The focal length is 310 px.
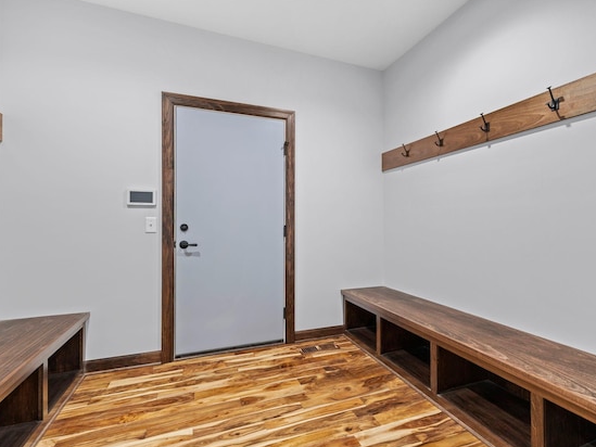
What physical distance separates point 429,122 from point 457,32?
676mm

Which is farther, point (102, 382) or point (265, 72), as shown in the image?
point (265, 72)

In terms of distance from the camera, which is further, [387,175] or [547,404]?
[387,175]

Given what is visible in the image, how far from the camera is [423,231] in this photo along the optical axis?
2661mm

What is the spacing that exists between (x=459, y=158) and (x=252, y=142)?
1.72 m

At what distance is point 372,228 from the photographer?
319cm

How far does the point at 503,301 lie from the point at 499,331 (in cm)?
22

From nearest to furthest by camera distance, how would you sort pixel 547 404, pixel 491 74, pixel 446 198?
pixel 547 404 → pixel 491 74 → pixel 446 198

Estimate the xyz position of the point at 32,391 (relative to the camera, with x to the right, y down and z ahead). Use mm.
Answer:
(-1435, 909, 1764)

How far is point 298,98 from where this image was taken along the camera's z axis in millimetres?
2911

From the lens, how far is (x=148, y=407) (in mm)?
1890

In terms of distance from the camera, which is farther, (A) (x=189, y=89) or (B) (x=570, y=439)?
(A) (x=189, y=89)

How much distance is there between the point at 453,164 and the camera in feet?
7.71

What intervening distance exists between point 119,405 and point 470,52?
333 centimetres

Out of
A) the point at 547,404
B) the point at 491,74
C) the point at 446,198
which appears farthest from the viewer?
the point at 446,198

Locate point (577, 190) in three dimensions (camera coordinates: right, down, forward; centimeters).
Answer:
(148, -18, 153)

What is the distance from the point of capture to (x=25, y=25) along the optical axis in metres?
2.26

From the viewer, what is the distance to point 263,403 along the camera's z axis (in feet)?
6.21

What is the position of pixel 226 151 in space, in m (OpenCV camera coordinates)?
(-0.60, -0.62, 2.67)

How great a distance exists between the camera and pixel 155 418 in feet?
5.85

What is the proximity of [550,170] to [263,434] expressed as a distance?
7.00ft

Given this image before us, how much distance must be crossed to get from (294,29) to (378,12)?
0.69 m

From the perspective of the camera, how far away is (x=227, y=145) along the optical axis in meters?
2.67
